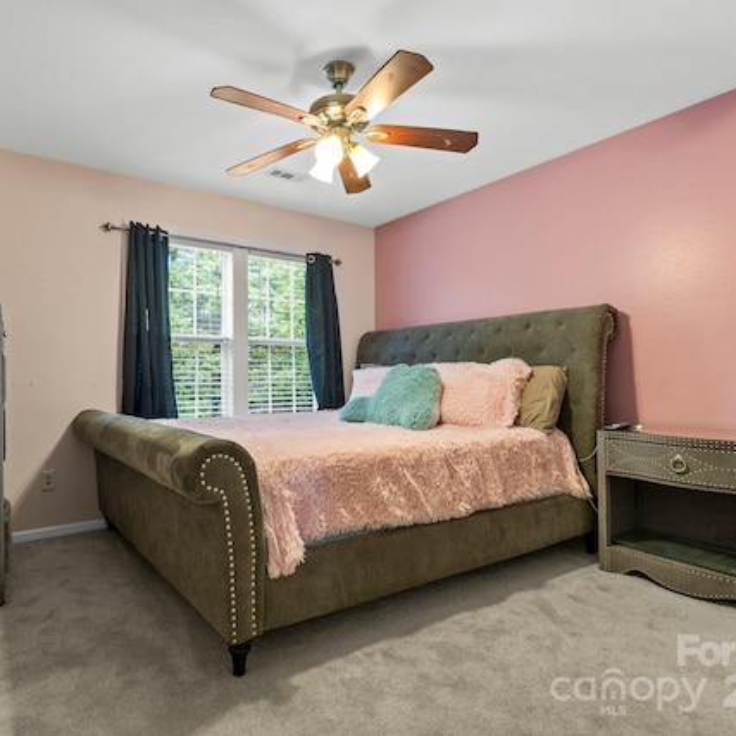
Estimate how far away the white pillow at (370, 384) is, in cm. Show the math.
Opposite edges: (352, 370), (389, 370)
Real size ~ 26.4 cm
Size in pixels = 389 - 352 = 37 px
Focal length ~ 510 px
Distance = focal length * real size / size in pixels = 510 * 26.4 / 37 = 363.9 cm
